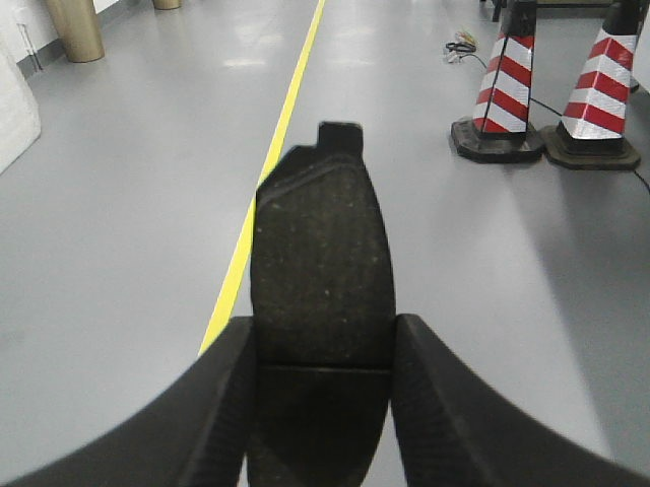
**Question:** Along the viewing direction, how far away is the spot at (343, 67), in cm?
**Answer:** Close to 312.0 centimeters.

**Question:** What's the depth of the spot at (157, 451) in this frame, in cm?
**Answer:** Roughly 6.6 centimeters.

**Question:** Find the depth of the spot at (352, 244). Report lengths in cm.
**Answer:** Its depth is about 11.7 centimeters.

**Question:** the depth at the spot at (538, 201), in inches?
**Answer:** 75.5 inches from the camera.

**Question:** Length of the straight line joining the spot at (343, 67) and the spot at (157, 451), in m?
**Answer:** Approximately 3.223 meters.

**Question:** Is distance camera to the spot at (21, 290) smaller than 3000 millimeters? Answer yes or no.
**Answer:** yes

